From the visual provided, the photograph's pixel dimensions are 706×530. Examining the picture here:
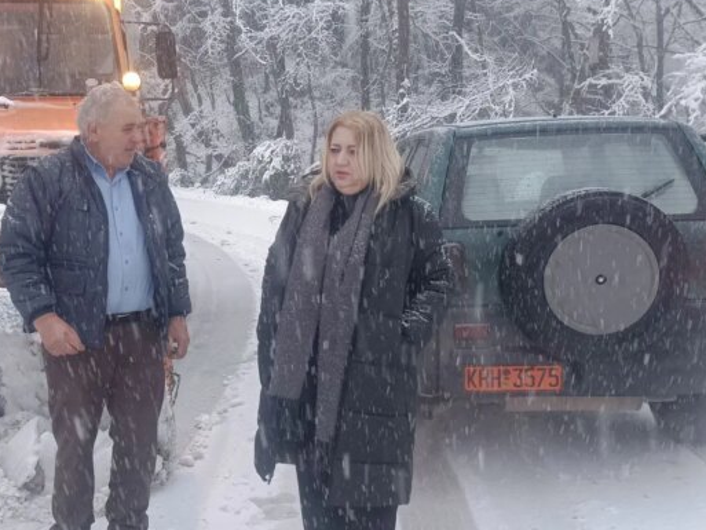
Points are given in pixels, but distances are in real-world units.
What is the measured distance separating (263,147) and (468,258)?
19057 millimetres

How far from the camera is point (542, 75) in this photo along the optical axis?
2284 centimetres

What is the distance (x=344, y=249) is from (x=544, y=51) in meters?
19.9

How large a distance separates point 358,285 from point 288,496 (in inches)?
68.6

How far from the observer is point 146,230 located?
358 cm

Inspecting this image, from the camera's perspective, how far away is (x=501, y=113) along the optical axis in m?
18.7

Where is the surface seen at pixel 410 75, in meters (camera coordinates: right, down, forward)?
(1.12, -3.75, 20.51)

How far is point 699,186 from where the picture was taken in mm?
4668

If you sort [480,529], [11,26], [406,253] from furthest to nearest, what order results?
[11,26] > [480,529] > [406,253]

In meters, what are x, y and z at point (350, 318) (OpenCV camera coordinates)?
(-0.01, 0.16, 3.15)

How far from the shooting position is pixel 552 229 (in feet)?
13.5

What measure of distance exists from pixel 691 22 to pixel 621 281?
1477 cm

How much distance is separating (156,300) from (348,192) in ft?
2.89

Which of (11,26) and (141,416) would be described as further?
(11,26)

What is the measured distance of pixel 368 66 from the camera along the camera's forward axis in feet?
81.6

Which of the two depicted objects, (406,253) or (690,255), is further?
(690,255)

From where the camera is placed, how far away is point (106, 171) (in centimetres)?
351

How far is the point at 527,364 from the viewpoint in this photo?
4.37 m

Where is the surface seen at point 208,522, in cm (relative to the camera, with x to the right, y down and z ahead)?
(-60, 107, 422)

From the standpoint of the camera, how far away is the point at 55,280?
11.2 feet

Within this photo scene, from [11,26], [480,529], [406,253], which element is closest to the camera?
[406,253]

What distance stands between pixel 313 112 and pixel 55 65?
19.5 meters

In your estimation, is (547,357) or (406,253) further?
(547,357)
